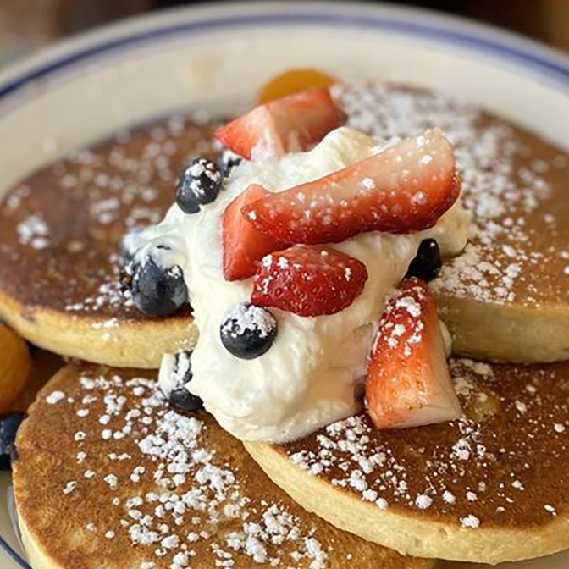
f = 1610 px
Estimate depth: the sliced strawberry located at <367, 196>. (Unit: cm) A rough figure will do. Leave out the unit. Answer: 39
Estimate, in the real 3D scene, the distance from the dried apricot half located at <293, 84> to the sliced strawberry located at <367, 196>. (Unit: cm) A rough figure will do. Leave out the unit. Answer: 10
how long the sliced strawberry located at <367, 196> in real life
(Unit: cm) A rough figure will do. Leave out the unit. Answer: 5
